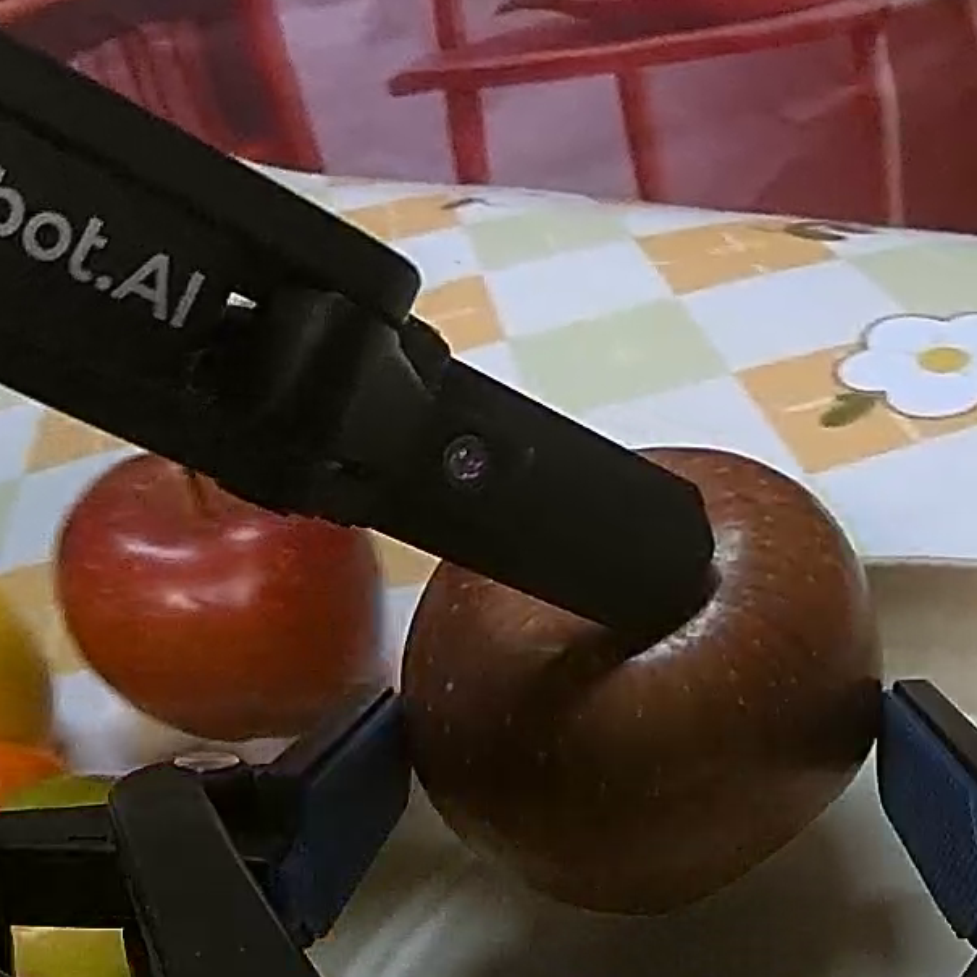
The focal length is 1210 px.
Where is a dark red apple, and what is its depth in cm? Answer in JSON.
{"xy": [632, 782], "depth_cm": 12.2}
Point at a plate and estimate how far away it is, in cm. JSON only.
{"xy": [829, 934], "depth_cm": 17.0}
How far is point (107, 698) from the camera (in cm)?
25.5
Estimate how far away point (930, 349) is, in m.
0.320
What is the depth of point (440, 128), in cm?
84.2
